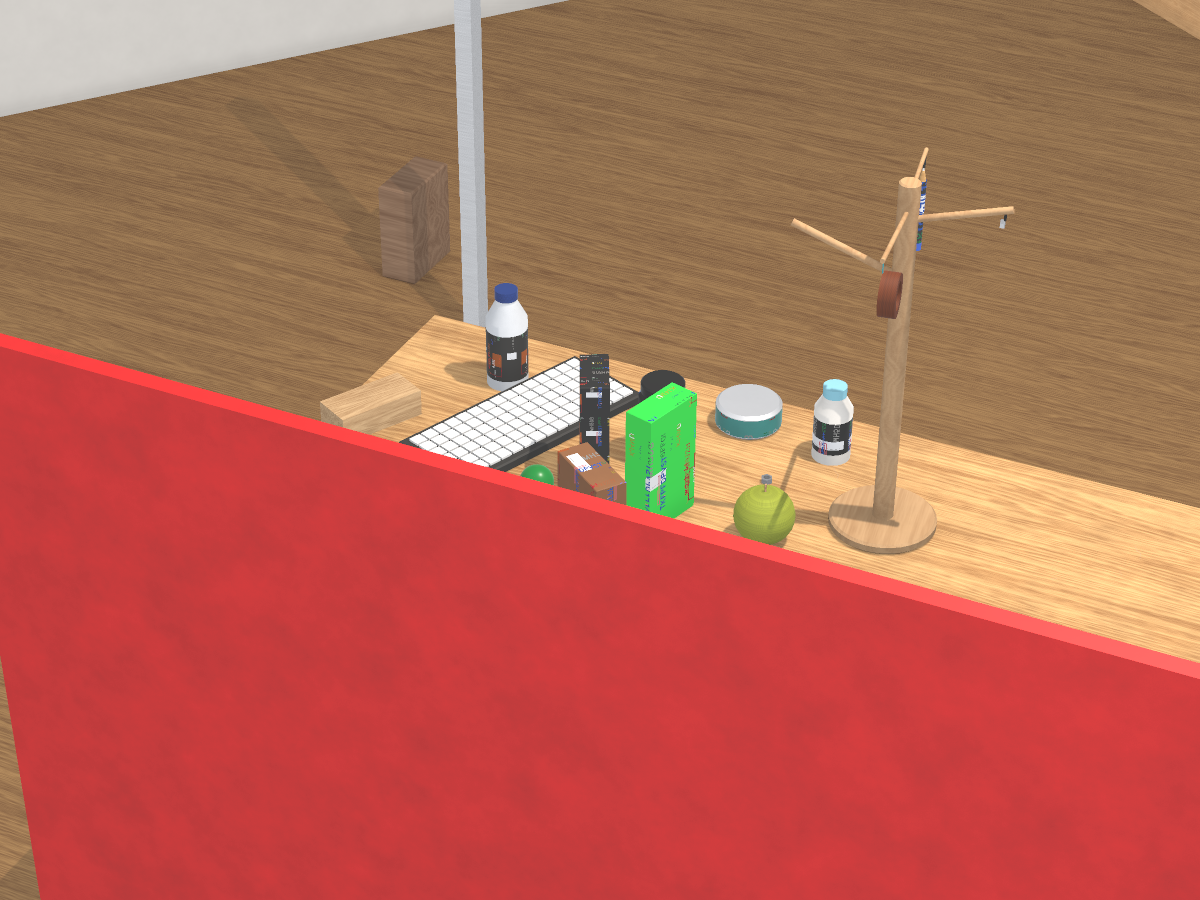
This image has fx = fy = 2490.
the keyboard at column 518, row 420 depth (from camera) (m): 3.16
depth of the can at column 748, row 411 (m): 3.14
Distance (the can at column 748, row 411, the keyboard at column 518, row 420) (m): 0.29
